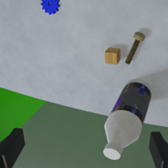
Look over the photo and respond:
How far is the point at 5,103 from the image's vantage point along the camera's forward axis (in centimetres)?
231.2

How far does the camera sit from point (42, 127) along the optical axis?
97.0 centimetres

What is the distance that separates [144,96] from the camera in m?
0.42

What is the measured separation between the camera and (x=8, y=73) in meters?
0.67

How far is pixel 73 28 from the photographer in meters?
0.46

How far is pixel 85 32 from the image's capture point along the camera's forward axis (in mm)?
455

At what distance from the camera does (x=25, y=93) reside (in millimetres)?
677
